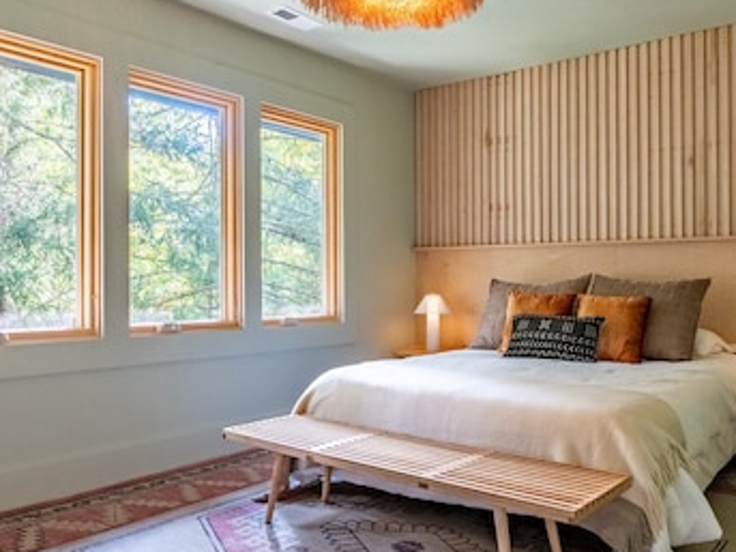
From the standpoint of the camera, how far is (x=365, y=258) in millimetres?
5149

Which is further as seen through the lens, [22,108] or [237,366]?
[237,366]

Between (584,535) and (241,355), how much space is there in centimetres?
207

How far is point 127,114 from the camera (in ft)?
11.3

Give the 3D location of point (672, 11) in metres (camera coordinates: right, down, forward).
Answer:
(1.67, -1.48, 4.20)

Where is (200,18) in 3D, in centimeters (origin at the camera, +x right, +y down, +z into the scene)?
(-95, -145, 383)

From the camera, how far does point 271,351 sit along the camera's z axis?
169 inches

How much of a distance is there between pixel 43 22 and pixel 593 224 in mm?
3657

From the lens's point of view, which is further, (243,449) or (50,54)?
(243,449)

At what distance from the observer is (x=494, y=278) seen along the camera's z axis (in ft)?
17.5

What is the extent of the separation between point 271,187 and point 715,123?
8.95 ft

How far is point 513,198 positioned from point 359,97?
1.35m

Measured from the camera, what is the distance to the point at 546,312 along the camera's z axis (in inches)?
171

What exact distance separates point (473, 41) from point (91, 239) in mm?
2696

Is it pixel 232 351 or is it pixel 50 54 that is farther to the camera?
pixel 232 351

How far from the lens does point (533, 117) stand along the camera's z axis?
17.1ft

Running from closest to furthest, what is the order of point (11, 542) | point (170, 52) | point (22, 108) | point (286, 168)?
point (11, 542) < point (22, 108) < point (170, 52) < point (286, 168)

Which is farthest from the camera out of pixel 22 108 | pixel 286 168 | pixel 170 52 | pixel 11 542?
pixel 286 168

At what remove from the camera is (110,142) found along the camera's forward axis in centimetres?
334

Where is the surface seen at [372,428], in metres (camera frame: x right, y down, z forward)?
(0.01, 0.68, 3.13)

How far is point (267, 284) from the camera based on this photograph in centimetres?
443

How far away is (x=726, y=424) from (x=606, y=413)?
3.88ft

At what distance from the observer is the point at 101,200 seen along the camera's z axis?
3.30 metres
